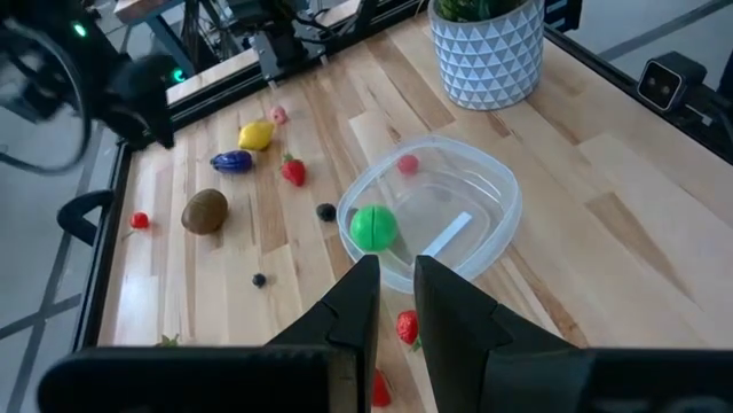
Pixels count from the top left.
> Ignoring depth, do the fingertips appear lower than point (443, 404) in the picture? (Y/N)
N.
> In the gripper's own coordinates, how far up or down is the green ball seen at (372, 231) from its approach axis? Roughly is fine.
The up/down move of the end effector in its own frame that lines it up with the green ball seen at (372, 231) is 4 in down.
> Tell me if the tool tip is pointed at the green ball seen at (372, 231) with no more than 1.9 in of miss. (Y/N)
N
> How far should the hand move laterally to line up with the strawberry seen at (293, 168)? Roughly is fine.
Laterally, the strawberry seen at (293, 168) lies away from the gripper tips by 4 in to the left.
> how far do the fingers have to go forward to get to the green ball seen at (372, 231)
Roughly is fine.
The forward distance from the fingertips along the gripper's axis to the green ball seen at (372, 231) is 10 in.
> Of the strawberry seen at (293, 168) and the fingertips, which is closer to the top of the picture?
The strawberry seen at (293, 168) is nearer the top of the picture than the fingertips.
